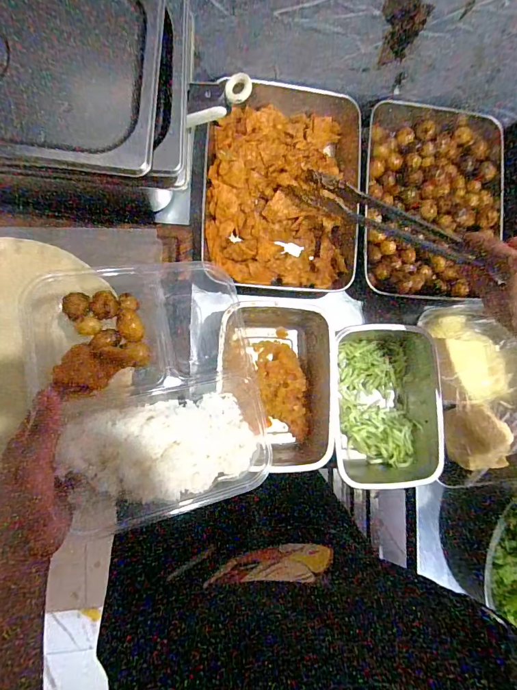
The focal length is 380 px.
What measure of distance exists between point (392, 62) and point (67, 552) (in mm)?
1483

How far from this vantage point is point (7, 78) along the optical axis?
13.41 inches

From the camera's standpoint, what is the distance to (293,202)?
49.5cm

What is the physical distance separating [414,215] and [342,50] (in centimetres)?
20.9

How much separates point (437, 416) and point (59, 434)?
40.0 cm

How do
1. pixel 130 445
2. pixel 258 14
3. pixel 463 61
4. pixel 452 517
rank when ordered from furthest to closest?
pixel 452 517, pixel 463 61, pixel 258 14, pixel 130 445

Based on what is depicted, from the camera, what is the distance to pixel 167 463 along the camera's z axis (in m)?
0.317

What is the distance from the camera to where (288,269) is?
0.502 m

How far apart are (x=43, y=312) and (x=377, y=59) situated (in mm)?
476

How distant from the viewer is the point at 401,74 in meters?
0.460

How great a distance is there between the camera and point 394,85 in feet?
1.559

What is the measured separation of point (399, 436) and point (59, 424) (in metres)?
0.392

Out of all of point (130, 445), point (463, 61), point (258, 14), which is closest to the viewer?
point (130, 445)

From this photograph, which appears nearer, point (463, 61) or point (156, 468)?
point (156, 468)

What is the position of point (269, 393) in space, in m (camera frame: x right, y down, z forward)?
(0.014, 0.062, 0.485)

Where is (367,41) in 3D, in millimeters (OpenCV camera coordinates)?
(118, -329, 414)

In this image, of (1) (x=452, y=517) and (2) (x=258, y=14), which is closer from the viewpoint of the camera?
(2) (x=258, y=14)

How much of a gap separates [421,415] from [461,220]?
0.273 meters

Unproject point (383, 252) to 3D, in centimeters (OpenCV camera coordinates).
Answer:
(15.9, -11.7, 48.6)

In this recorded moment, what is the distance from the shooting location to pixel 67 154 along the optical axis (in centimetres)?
38.4

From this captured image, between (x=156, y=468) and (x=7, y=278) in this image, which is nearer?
(x=156, y=468)

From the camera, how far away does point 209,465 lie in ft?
1.113

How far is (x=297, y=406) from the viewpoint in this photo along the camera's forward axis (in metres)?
0.483
